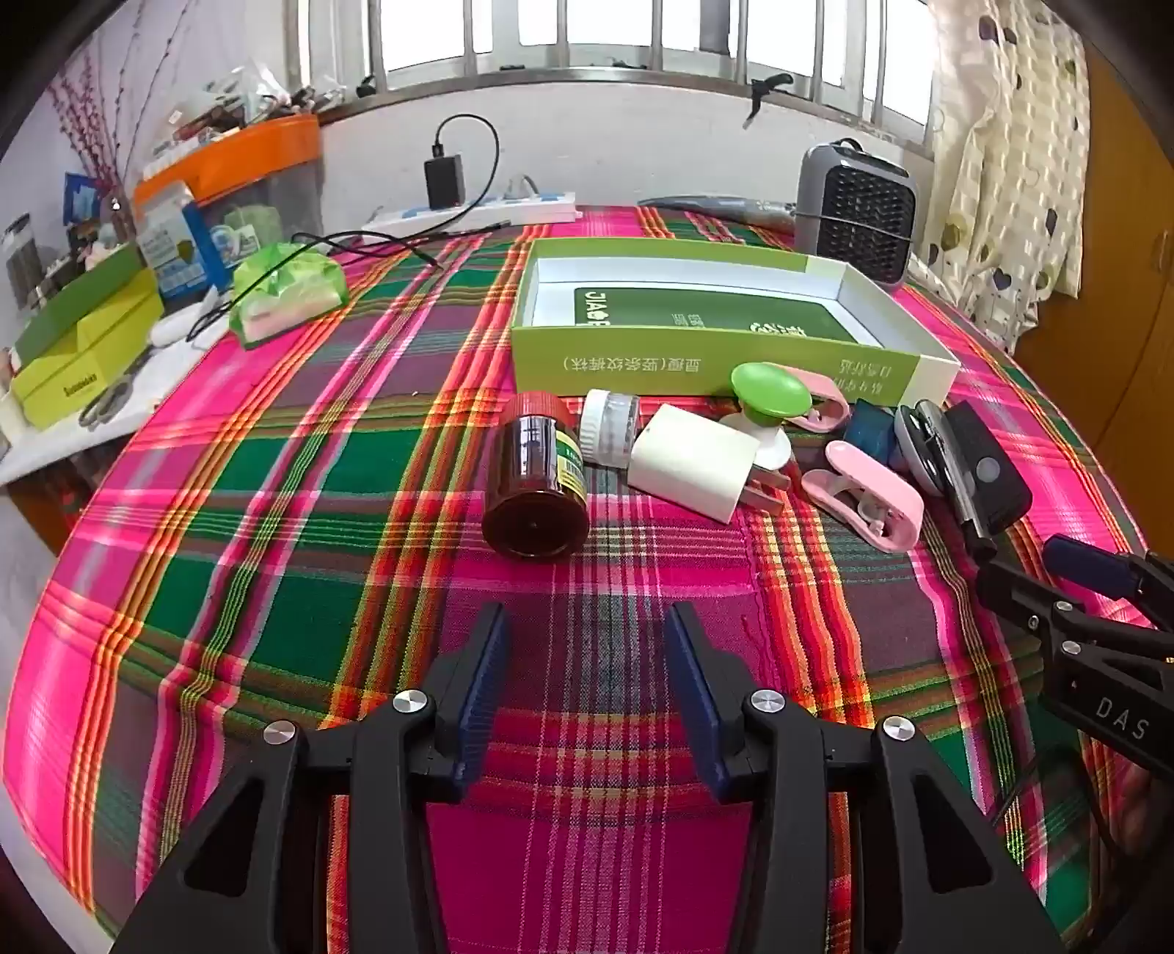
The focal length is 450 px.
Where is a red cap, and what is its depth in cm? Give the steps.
Position in the image: (535, 407)
Endpoints: (504, 405), (571, 413)
Apparent size = √((571 − 504)² + (413 − 405)²) = 67 px
True size ≈ 2.3 cm
Depth = focal length × true size / apparent size = 450 × 2.3 / 67 = 15.4 cm
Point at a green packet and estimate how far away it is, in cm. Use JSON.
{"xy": [286, 293], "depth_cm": 25.0}
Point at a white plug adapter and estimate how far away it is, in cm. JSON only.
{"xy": [693, 463], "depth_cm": 14.4}
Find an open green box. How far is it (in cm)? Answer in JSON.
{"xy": [704, 362], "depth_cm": 18.5}
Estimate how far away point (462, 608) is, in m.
0.130
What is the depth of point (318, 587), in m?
0.133
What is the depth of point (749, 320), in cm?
25.6
